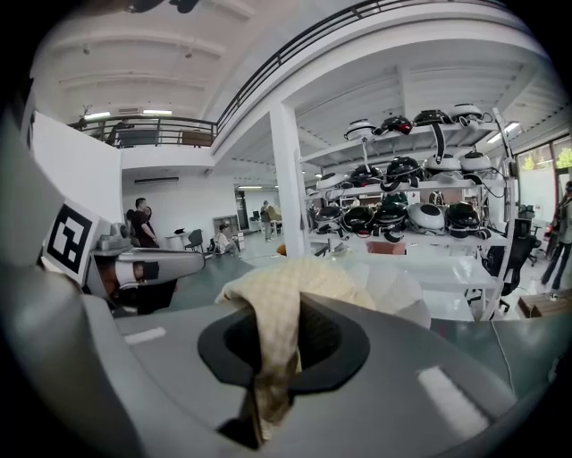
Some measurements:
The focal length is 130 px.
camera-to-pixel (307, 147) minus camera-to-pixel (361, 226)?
1.65 m
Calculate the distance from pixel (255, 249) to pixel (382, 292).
4.17 m
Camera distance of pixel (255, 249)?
4.56 m
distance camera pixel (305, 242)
1.56 m
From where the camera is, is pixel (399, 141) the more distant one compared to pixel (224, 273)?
no
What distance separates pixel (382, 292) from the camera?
0.83 m
